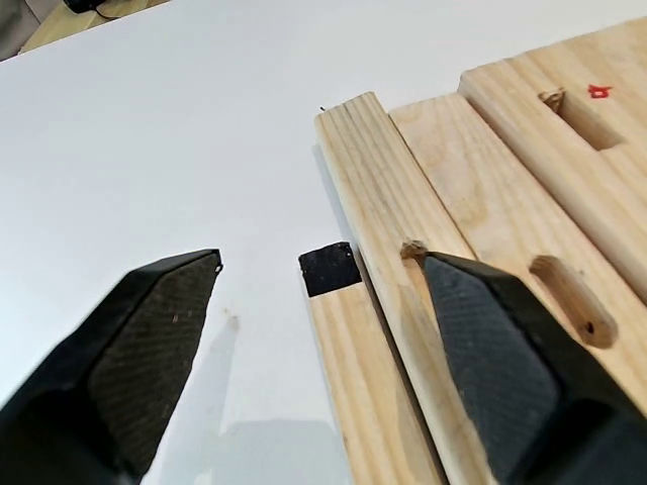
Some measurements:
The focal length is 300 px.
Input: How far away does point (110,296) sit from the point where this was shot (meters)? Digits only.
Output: 0.064
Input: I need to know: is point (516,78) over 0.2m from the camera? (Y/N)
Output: N.
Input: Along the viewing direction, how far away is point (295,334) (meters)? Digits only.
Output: 0.133
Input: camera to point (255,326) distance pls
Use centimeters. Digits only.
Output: 13.9
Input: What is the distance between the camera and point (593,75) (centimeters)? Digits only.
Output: 14.0
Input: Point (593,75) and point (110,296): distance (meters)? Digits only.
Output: 0.208
